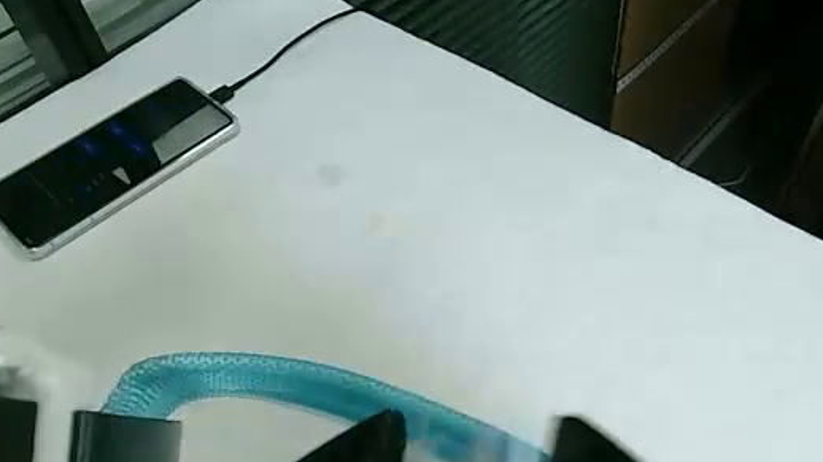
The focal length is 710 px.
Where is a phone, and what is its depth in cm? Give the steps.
Location: (108, 165)
Endpoints: (4, 225), (216, 103)
Span in the image = sqrt((216 - 4)**2 + (225 - 103)**2) = 245 px
Actual span ~ 15.8 cm
Depth = focal length * actual span / span in the image = 710 * 15.8 / 245 = 45.8 cm
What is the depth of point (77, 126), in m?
0.508
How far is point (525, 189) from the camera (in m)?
0.453
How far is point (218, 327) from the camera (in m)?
0.407
